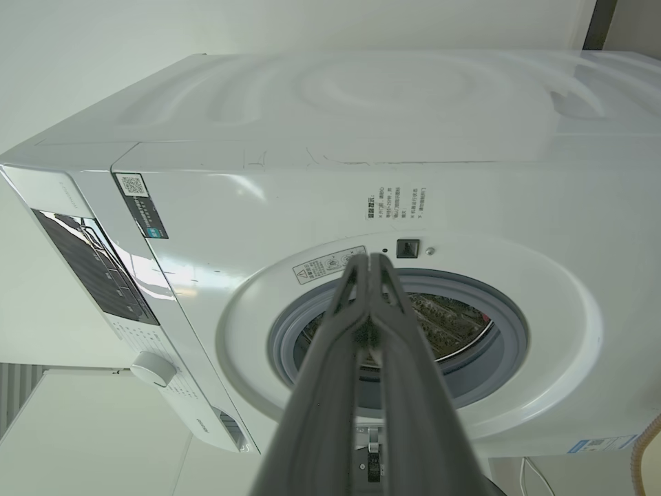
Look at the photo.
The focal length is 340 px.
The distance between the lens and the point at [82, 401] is 137.9cm.
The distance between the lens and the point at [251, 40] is 72.4cm.
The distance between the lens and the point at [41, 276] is 115.6cm.
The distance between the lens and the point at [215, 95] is 42.4cm.
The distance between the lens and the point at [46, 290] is 119.9cm.
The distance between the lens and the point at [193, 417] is 58.8cm.
